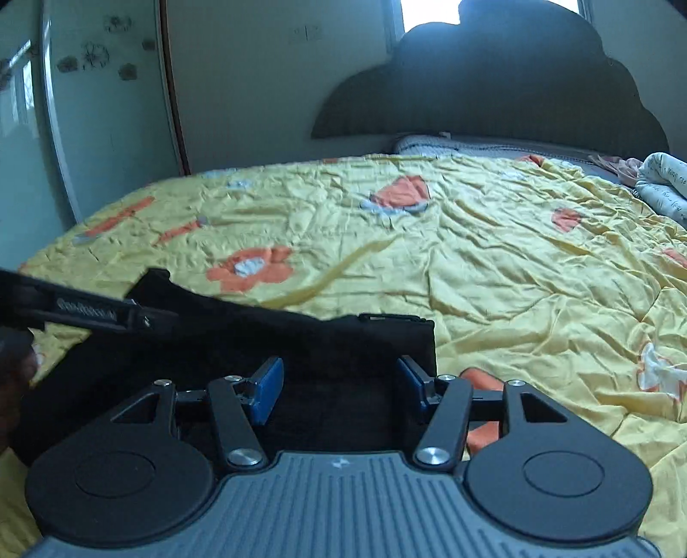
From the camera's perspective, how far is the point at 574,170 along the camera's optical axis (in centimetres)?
55.7

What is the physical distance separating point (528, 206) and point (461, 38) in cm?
117.3

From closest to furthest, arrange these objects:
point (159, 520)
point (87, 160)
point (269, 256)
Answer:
point (159, 520)
point (269, 256)
point (87, 160)

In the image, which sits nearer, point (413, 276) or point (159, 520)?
point (159, 520)

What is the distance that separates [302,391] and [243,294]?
0.162m

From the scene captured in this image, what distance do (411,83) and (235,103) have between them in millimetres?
848

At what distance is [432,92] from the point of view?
3.874ft

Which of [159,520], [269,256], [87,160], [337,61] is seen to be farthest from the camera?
[337,61]

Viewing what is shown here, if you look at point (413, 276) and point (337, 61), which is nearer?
point (413, 276)

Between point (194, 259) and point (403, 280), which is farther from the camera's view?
point (194, 259)

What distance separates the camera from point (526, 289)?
0.255m

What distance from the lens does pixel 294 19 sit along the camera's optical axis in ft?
3.526

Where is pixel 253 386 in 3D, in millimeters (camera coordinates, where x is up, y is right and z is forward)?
(-30, -29, 97)

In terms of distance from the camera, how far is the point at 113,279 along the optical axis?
36.7 cm

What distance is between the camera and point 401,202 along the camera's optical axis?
451 millimetres

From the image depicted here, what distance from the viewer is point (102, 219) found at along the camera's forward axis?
2.065 feet

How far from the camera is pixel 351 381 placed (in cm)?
16.3

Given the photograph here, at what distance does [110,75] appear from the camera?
861 mm

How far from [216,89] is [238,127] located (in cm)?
25.3

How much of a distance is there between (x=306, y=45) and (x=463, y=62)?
71.2 centimetres

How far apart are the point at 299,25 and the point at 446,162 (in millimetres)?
1123

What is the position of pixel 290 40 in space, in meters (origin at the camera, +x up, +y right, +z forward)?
(1.165, -0.249, 1.140)

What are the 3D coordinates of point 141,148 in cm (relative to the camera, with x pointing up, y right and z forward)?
(67.7, -95.7, 118.4)
